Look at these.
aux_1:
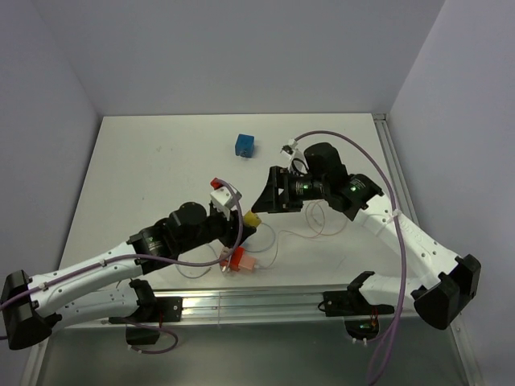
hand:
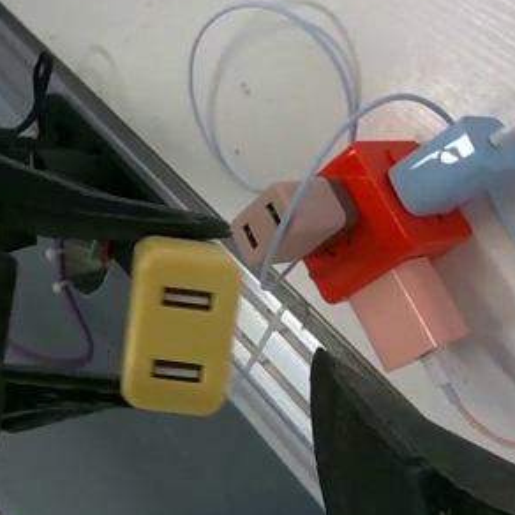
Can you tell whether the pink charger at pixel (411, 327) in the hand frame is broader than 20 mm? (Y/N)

Y

